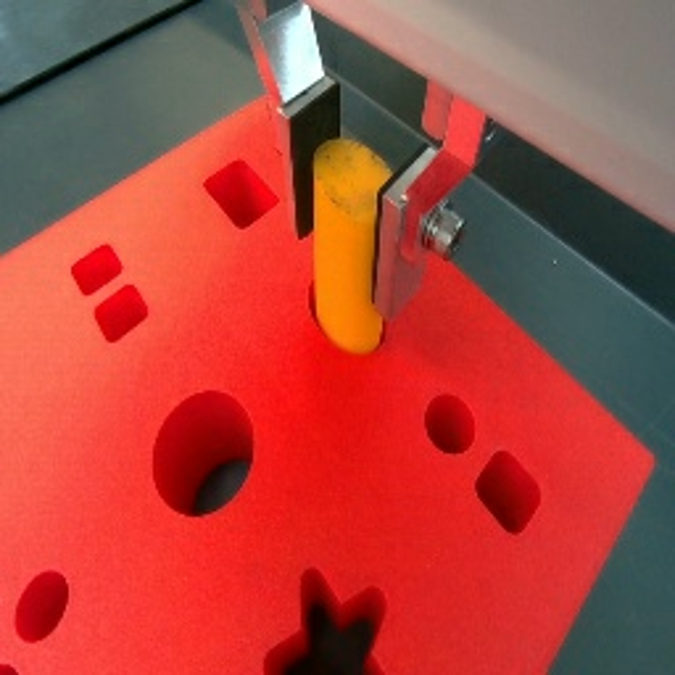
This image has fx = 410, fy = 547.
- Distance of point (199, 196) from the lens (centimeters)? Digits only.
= 20.1
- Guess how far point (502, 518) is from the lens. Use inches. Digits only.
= 6.3
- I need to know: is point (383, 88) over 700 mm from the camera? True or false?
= false
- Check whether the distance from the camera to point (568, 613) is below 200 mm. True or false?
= true
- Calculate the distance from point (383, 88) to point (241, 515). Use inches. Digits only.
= 10.8
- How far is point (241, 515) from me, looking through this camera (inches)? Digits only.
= 5.2
